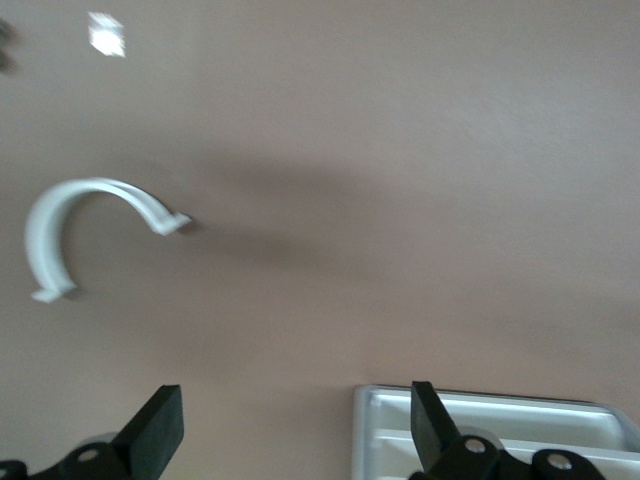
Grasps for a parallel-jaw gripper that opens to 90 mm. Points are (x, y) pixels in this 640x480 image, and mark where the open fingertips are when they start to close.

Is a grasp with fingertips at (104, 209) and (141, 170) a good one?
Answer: Yes

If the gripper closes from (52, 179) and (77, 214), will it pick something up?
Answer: Yes

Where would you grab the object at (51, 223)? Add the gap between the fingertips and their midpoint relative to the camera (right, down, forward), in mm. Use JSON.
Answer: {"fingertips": [[64, 175], [84, 205]], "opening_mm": 37, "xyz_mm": [-272, -59, 419]}

